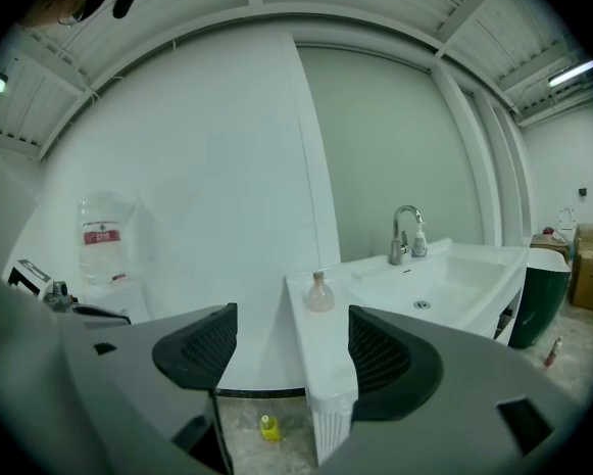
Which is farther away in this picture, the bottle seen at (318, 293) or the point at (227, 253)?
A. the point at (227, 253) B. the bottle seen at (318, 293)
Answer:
A
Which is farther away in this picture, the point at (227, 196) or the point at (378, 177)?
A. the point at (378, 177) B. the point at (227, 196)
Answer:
A
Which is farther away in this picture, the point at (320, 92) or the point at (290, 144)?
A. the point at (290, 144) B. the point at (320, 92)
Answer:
B
